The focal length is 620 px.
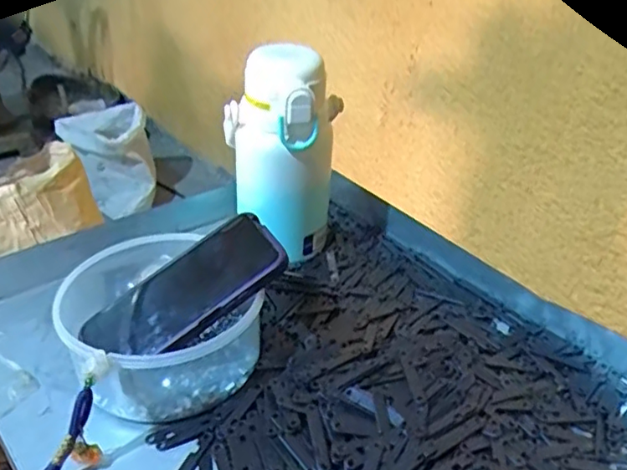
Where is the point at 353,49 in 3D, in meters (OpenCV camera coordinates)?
(0.107, -0.495, 1.646)

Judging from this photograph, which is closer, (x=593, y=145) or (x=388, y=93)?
(x=593, y=145)

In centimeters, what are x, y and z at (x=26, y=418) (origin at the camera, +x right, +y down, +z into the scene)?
(-20.5, 13.1, 44.1)

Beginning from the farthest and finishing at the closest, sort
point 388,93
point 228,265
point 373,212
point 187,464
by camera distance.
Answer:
1. point 388,93
2. point 373,212
3. point 228,265
4. point 187,464

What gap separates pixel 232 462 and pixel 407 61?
4.237ft

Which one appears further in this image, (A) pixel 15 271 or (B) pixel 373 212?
(B) pixel 373 212

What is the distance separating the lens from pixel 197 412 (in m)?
0.439

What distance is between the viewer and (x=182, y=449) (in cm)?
41.9

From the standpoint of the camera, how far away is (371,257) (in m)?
0.617

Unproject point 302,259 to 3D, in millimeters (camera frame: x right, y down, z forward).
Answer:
(-11, 24, 603)

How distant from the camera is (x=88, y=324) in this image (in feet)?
1.602

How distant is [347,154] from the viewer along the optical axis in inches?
69.49

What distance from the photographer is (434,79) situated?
4.864ft

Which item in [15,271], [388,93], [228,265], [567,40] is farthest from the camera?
[388,93]

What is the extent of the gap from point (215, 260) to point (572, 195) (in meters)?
1.020

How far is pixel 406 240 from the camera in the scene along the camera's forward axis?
25.00 inches

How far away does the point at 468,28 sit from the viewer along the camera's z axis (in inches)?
53.28

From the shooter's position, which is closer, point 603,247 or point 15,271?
point 15,271

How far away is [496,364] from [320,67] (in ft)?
0.941

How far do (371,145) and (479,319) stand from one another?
1.232 m

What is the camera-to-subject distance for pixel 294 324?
1.709 feet

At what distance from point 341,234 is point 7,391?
1.124 ft

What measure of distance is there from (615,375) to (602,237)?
856mm
